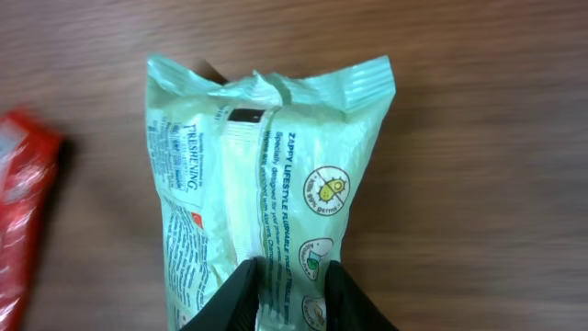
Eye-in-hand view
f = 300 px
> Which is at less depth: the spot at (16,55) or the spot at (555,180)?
Closer: the spot at (555,180)
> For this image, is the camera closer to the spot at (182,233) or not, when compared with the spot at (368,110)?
No
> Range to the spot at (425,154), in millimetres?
Roughly 105 mm.
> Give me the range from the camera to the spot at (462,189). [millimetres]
I'd say 105 mm.
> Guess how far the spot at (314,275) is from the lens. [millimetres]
Its depth is about 87 mm.
